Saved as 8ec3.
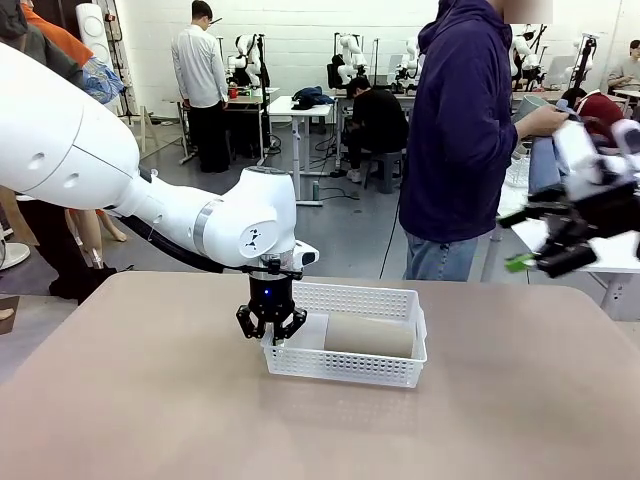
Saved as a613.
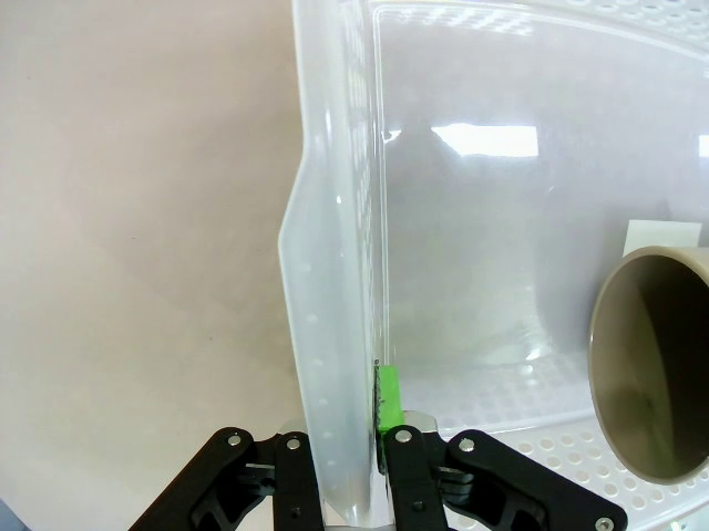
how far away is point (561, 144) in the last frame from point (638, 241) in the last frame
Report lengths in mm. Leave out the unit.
70
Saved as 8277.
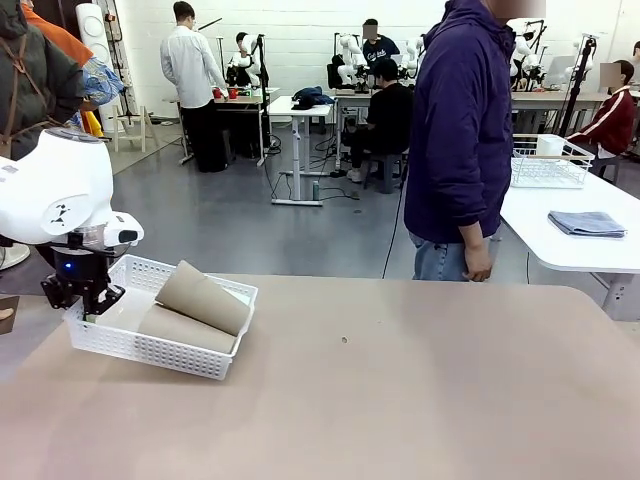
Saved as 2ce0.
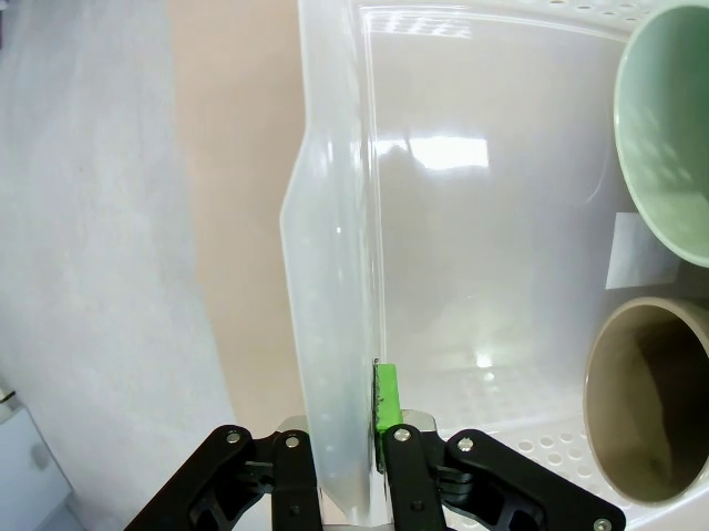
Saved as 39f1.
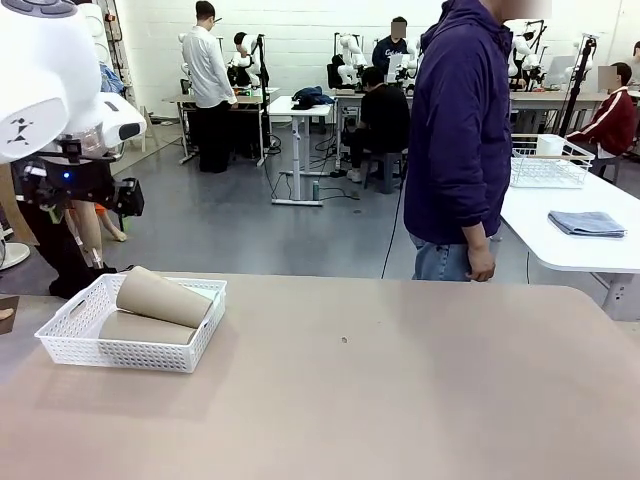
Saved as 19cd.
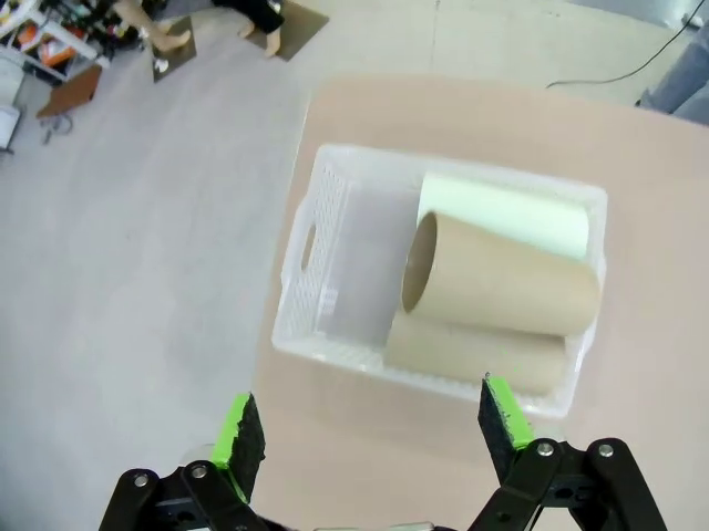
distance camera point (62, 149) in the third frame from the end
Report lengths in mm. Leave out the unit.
1042
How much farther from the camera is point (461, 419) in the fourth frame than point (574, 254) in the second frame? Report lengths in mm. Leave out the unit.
57
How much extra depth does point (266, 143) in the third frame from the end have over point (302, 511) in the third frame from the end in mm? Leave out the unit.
146
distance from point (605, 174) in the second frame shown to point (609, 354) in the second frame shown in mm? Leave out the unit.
90
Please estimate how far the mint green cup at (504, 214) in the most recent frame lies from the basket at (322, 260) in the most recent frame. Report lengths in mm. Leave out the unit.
218
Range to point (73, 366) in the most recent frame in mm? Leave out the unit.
1590
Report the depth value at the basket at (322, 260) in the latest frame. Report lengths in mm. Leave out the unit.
485
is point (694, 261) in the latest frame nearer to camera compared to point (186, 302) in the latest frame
yes
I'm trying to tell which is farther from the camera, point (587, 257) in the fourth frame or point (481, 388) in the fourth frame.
point (481, 388) in the fourth frame
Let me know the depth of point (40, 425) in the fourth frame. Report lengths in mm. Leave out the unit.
1560
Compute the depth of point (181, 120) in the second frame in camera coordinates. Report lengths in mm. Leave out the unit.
141
